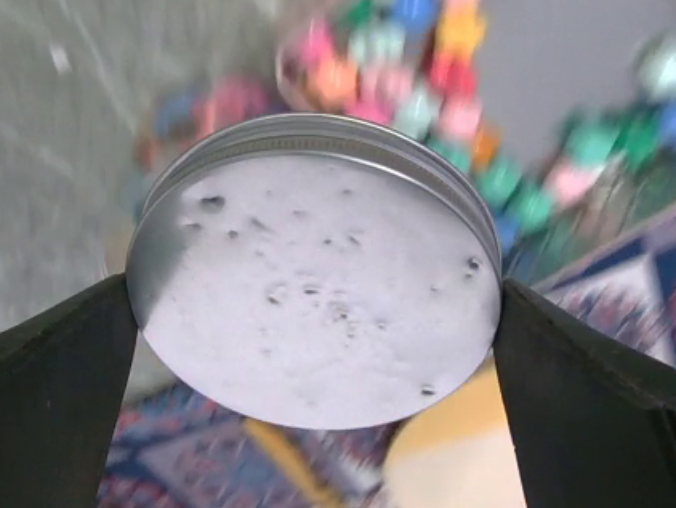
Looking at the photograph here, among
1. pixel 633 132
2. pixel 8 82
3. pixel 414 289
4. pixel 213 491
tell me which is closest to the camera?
pixel 414 289

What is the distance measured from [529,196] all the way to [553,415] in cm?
22.7

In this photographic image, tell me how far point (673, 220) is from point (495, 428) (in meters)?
0.179

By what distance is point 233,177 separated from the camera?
4.66 inches

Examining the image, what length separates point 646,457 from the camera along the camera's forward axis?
75 millimetres

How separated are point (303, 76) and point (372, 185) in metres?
0.168

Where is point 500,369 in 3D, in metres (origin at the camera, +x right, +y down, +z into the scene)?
(0.036, 0.025, 0.141)

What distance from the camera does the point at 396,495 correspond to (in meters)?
0.461

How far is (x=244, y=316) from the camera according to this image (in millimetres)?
140

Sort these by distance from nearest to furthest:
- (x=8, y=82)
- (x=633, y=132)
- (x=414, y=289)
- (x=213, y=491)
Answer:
(x=414, y=289) → (x=8, y=82) → (x=633, y=132) → (x=213, y=491)

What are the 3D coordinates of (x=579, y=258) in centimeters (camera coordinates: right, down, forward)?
(11.9, 0.2, 31.2)

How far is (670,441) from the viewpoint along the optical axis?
69mm

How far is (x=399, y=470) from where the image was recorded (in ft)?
1.461

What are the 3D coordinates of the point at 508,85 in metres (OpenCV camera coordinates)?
(0.080, -0.079, 0.291)

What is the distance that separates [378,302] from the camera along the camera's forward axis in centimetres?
13.4

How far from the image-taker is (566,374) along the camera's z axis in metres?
0.100

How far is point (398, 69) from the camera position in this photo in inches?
10.49

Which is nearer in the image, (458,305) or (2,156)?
(458,305)

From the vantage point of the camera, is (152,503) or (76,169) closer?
(76,169)

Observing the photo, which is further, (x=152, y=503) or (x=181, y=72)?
(x=152, y=503)

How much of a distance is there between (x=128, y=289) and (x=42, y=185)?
0.195 m

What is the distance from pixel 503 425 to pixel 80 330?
0.371 m
